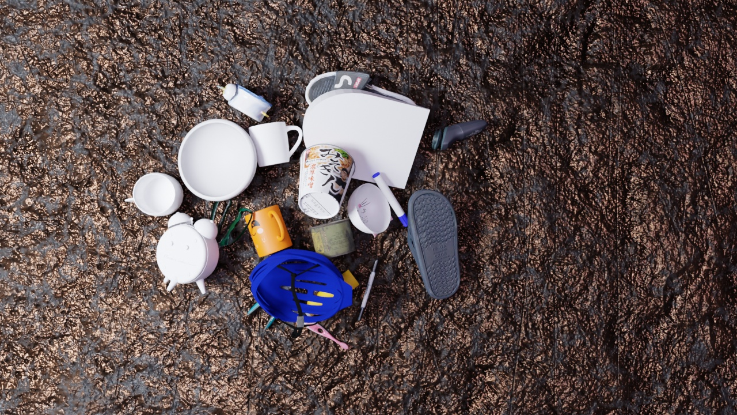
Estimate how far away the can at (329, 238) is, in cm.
117.7
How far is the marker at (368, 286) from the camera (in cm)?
122.3
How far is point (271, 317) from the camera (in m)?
1.19
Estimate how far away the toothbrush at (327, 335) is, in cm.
121.1
